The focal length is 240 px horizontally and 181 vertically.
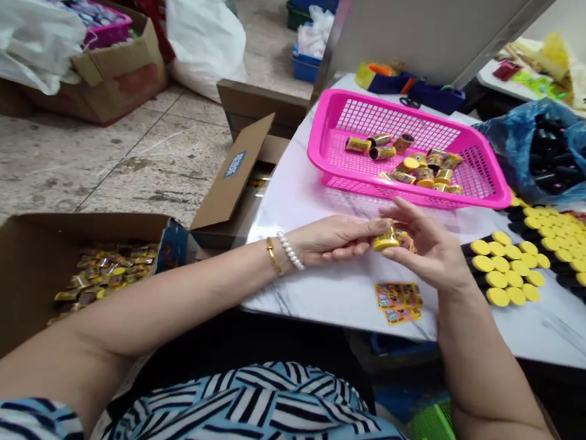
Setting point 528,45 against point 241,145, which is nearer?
point 241,145

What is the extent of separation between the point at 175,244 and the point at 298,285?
588 mm

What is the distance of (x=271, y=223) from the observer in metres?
0.371

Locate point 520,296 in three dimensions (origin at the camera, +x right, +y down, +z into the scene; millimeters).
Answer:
(334, 151, 319)

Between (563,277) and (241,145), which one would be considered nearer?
(563,277)

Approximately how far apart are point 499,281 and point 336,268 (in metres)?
0.248

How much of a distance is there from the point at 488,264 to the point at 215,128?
56.20 inches

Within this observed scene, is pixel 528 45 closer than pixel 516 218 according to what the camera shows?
No

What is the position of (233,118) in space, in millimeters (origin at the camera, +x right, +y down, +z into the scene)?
(-234, -546, 1010)

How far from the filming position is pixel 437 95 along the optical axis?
0.580 meters

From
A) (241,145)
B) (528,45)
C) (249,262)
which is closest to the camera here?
(249,262)

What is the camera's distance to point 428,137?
1.514ft

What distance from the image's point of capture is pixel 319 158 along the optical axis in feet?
1.041

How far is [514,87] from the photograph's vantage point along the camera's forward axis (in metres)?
0.769

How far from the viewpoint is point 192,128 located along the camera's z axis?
1331mm

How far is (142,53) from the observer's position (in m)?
1.074

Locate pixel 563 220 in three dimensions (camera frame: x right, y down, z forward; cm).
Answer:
(55.6, 0.4, 41.5)

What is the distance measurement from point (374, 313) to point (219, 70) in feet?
5.213

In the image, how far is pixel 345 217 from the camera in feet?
1.027

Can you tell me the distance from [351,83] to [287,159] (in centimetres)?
40.8

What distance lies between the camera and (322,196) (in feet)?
1.298

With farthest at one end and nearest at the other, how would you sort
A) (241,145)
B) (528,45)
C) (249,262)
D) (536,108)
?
(528,45), (241,145), (536,108), (249,262)

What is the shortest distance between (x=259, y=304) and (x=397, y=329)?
0.186 metres
